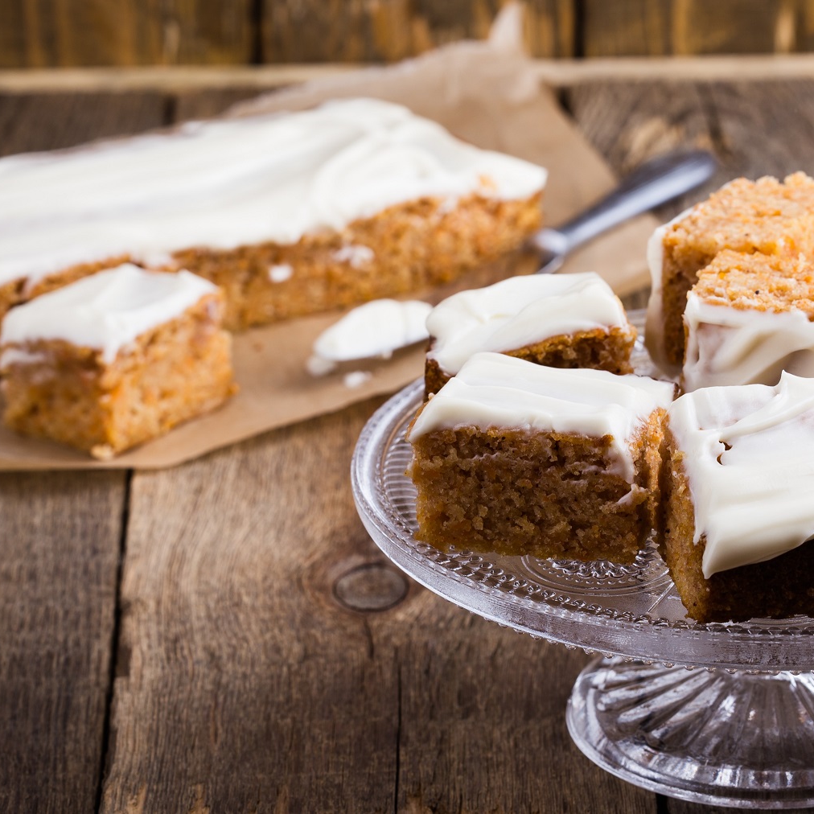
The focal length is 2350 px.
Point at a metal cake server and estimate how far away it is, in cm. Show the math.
Position in the image: (546, 244)
Edge pixels: (306, 365), (713, 159)
Span in the image = sqrt((713 - 306)^2 + (365 - 159)^2) = 456 px
Actual span: about 19.5 cm
Depth = focal length * actual span / span in the image = 2350 * 19.5 / 456 = 100.5 cm
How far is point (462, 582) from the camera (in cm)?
66.3
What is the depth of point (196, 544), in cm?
82.6
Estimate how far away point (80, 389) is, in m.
0.867
